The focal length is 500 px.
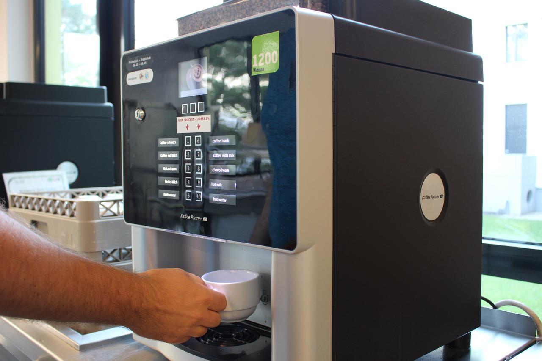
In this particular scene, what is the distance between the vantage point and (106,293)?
0.51 metres

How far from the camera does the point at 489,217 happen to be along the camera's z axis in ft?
3.36

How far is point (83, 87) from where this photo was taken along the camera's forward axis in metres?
1.52

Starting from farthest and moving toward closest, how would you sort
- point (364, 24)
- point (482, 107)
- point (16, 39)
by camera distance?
point (16, 39), point (482, 107), point (364, 24)

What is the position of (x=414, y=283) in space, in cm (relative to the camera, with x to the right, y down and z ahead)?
(16, 12, 56)

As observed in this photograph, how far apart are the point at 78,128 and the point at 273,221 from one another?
3.83 feet

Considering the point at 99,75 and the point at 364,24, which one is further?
the point at 99,75

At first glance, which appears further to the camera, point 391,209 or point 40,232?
point 40,232

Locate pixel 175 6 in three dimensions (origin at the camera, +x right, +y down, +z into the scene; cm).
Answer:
(-31, -56, 160)

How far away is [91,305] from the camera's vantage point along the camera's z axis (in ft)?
1.66

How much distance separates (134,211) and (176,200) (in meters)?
0.10

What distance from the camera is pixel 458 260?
2.03ft

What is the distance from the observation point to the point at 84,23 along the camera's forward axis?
2.34 meters

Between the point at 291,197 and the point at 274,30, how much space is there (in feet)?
0.51

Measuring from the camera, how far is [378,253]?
1.69 ft

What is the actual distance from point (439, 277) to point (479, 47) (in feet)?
2.00

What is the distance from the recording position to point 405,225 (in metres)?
0.55

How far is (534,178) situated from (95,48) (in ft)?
6.14

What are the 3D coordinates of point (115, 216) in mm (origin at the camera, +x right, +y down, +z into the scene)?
(-266, 62, 858)

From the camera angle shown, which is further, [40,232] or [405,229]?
[40,232]

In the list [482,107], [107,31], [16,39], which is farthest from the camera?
[16,39]

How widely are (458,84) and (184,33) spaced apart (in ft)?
1.19

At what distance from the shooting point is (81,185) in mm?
1492
